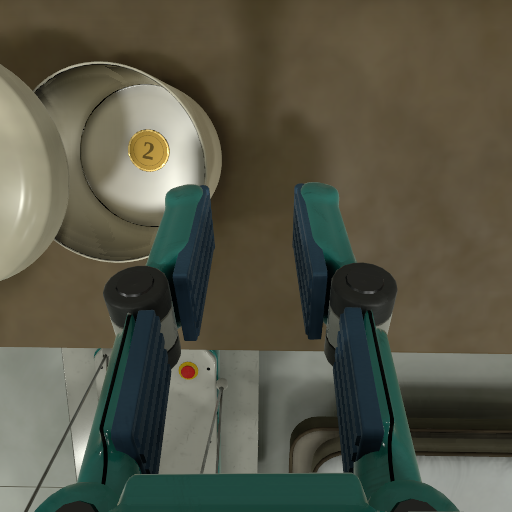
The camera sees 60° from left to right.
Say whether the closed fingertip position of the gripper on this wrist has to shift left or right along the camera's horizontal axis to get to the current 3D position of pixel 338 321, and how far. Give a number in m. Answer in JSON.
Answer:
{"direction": "right", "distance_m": 0.020}

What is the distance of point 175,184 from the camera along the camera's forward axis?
0.27 meters

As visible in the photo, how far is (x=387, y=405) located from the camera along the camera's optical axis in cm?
7.8

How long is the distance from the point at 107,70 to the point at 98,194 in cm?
9.1

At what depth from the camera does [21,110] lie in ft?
0.49

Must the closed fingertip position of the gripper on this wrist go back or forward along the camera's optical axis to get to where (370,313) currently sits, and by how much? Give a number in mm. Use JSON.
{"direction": "back", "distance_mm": 40}

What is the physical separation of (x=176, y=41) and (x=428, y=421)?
1098 millimetres

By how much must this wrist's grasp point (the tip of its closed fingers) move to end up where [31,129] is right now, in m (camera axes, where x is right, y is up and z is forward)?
(-0.075, 0.039, 0.015)

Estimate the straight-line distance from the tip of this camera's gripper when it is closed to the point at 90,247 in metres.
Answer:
0.11

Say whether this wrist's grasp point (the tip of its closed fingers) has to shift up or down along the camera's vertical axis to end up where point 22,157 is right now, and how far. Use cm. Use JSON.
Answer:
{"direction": "up", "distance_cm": 2.9}

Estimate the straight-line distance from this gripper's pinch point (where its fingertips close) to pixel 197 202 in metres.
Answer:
0.02

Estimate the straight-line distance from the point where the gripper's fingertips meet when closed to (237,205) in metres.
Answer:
0.14

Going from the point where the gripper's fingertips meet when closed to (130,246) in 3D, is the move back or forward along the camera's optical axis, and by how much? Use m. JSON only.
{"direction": "forward", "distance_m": 0.094}

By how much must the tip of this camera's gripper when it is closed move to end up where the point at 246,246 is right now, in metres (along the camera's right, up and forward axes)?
(-0.005, 0.002, 0.149)

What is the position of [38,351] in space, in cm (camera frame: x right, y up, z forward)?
(-63.4, -27.8, 130.3)

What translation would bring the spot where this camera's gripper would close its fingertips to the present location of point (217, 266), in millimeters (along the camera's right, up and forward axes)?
(-24, -11, 153)

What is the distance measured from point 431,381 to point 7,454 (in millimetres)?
1322

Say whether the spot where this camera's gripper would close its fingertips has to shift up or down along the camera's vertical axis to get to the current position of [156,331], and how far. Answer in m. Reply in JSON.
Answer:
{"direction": "down", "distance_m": 0.020}

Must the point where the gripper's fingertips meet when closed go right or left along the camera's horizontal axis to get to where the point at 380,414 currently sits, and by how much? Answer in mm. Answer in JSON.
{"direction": "right", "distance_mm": 22}

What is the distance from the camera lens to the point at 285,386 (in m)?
1.33
